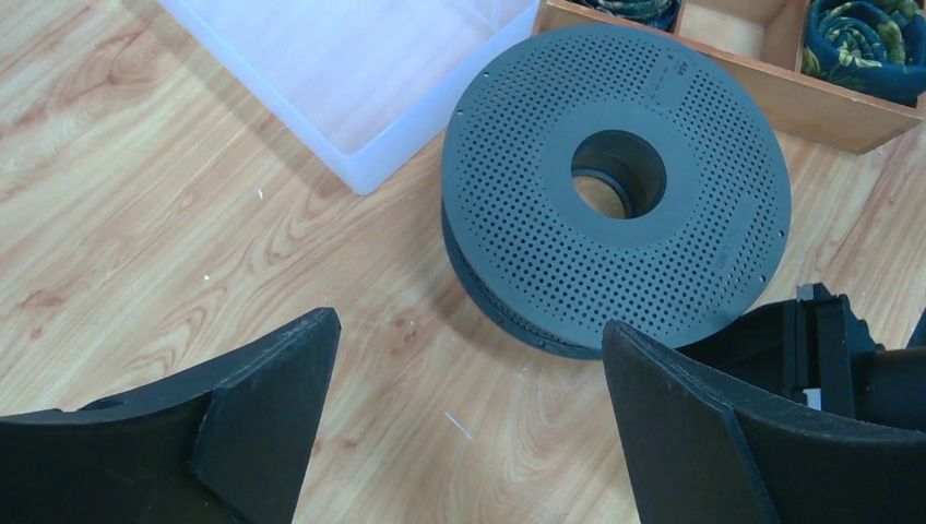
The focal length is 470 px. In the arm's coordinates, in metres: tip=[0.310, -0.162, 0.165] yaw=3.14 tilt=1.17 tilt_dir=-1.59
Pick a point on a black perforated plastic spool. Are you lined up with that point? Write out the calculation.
Black perforated plastic spool: at (564, 268)
Where the gripper would land if lowered vertically: (464, 367)
Offset right in the image ≈ 0.049 m
Offset up in the image ≈ 0.046 m
Image right, in the arm's axes = (cos(yaw), sin(yaw)) = (cos(3.14), sin(3.14)) = (-1.000, 0.002)
Image up, in the arm's axes = (-sin(yaw), cos(yaw)) = (-0.002, -1.000)
Move = offset right × image right + offset up × image up = 0.049 × (-1.000, 0.002) + 0.046 × (-0.002, -1.000) = (-0.049, -0.046) m
Goal = tip + move = (0.310, -0.162) + (-0.049, -0.046) = (0.261, -0.208) m
Distance to move = √((-0.049)² + (-0.046)²) = 0.067 m
Lined up (within 0.02 m)? 0.067 ≥ 0.02, so no
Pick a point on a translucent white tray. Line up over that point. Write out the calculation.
Translucent white tray: at (358, 68)
Where the gripper would land if lowered vertically: (464, 367)
Offset right in the image ≈ -0.082 m
Offset up in the image ≈ 0.213 m
Image right, in the arm's axes = (cos(yaw), sin(yaw)) = (cos(3.14), sin(3.14)) = (-1.000, 0.002)
Image up, in the arm's axes = (-sin(yaw), cos(yaw)) = (-0.002, -1.000)
Move = offset right × image right + offset up × image up = -0.082 × (-1.000, 0.002) + 0.213 × (-0.002, -1.000) = (0.082, -0.213) m
Goal = tip + move = (0.310, -0.162) + (0.082, -0.213) = (0.392, -0.375) m
Distance to move = √(0.082² + (-0.213)²) = 0.228 m
Lined up before the move (within 0.02 m)? 0.228 ≥ 0.02, so no
